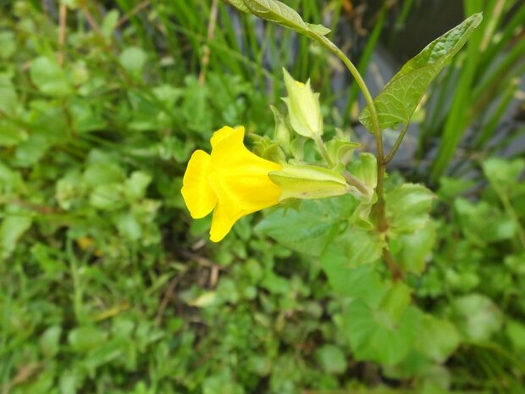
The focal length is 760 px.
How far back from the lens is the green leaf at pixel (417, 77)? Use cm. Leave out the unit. 18.2
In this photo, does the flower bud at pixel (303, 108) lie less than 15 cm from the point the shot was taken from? No
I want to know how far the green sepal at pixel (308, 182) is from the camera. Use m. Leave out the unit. 0.194
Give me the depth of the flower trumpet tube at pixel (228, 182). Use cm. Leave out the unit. 18.8
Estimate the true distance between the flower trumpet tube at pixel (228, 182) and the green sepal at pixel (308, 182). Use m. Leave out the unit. 0.021
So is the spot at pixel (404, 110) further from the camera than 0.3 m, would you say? No
